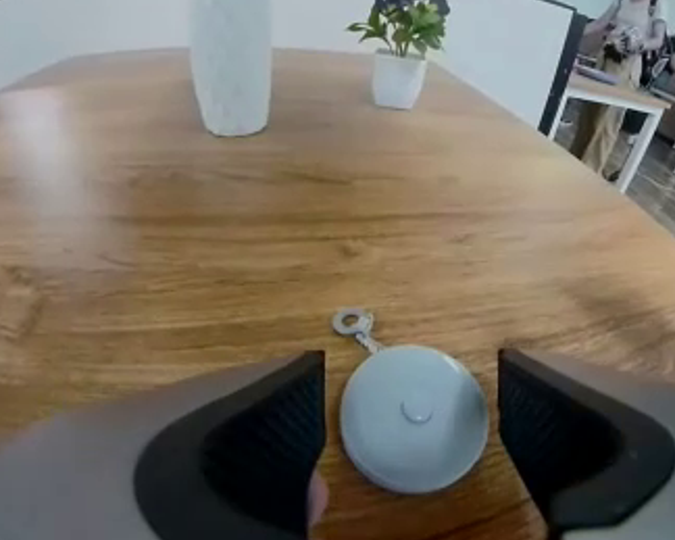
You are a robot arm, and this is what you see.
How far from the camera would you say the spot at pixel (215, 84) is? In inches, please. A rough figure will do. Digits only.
9
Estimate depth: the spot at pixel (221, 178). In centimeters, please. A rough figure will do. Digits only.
22
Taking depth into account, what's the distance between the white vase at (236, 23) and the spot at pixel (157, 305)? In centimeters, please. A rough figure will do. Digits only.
21
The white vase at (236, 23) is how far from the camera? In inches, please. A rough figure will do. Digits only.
8
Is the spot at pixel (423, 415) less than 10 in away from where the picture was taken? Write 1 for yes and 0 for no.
1
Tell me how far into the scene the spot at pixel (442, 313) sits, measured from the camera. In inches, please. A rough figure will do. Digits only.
6
